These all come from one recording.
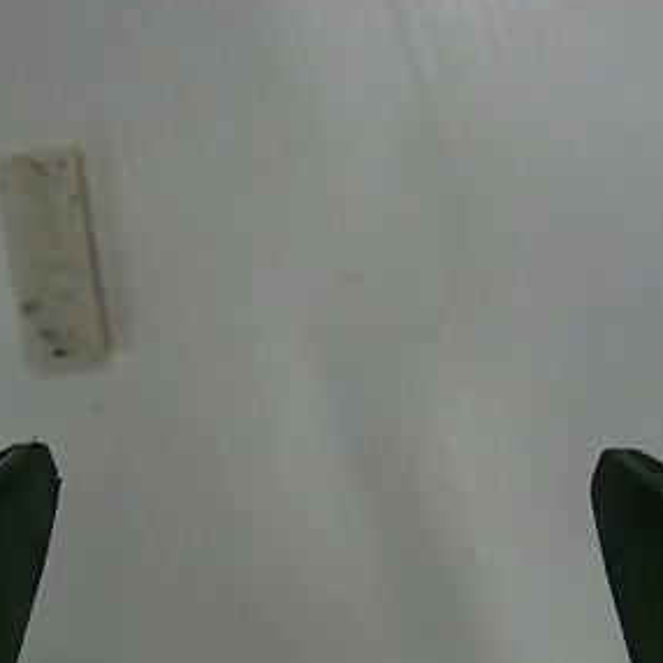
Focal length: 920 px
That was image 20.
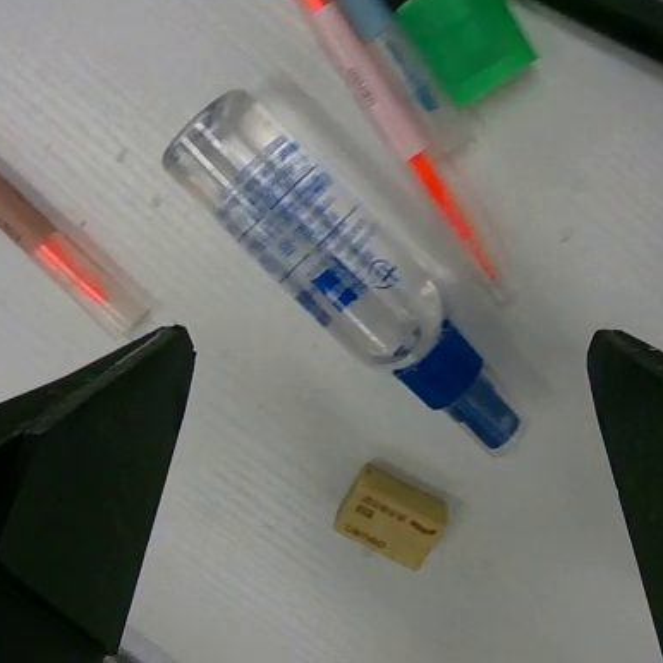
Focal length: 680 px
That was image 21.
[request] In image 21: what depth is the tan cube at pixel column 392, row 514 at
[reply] 22.1 cm.
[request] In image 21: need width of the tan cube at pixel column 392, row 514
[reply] 3.4 cm.
